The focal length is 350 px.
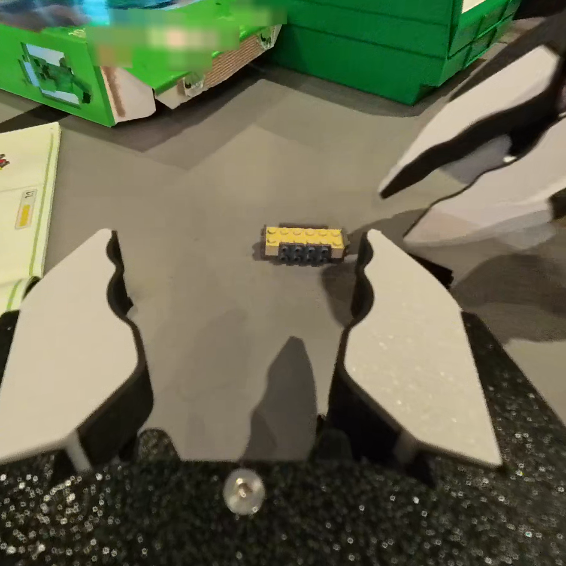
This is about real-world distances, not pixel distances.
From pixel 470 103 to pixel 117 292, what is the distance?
0.187 metres

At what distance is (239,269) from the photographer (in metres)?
0.216

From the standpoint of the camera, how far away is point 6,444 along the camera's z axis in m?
0.056

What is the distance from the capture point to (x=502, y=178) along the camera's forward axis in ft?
0.510

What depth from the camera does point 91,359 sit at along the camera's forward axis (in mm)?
71

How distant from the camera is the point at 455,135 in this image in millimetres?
176

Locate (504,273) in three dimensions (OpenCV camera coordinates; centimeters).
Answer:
(13.1, -0.9, 23.1)

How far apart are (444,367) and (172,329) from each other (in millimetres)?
143

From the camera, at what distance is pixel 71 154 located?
0.915 feet

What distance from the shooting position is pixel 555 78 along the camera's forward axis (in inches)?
6.25

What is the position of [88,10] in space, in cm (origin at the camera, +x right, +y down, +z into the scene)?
(-19.7, -27.4, 29.8)

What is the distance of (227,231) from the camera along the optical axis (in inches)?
9.26

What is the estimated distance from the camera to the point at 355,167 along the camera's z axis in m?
0.292

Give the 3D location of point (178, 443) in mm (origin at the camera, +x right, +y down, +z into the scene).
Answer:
(-48, 69, 154)
